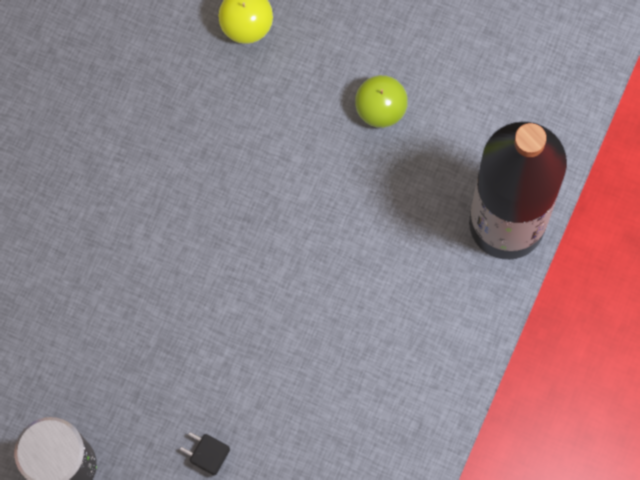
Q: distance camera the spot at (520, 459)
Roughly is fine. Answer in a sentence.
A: In camera coordinates, the spot at (520, 459) has a depth of 2.8 m.
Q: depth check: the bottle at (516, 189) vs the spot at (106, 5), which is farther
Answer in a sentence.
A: Measured from the camera, the farther of the bottle at (516, 189) and the spot at (106, 5) is the spot at (106, 5).
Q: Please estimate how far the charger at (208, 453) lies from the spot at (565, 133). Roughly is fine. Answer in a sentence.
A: distance from the charger at (208, 453) to the spot at (565, 133) is roughly 0.6 m
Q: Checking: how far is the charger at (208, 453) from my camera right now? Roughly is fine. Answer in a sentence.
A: The camera sees the charger at (208, 453) at a depth of 2.1 m.
